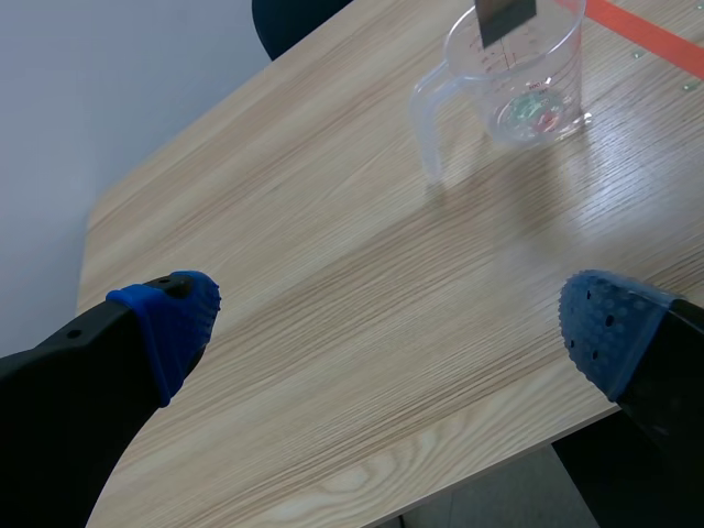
Please report the distance between the lens and the spot at (473, 48). In cm, please. Number only.
Answer: 33.3
How far is it from the spot at (473, 48) over to the spot at (88, 259)? In cm, please. Number only.
Answer: 55.6
Please tell me the depth of the spot at (88, 259) as seen from the camera. In cm, please. Number only.
Answer: 59.8
Of the spot at (442, 342) and the spot at (187, 382), which lies nearer to the camera?
Answer: spot at (442, 342)
From the camera, how far is the spot at (551, 352)? In cm, please. Number only.
Answer: 26.4
Not the pixel distance, the real one: how far is the spot at (118, 112) from the spot at (187, 382)? In cm, please. Number only.
Answer: 53.2
Hey, which is nearer the camera, the spot at (118, 112) or the spot at (257, 120)?
Answer: spot at (257, 120)
Quick check: how far is the spot at (442, 342) from the spot at (257, 120)? In cm, please. Number only.
Answer: 40.6
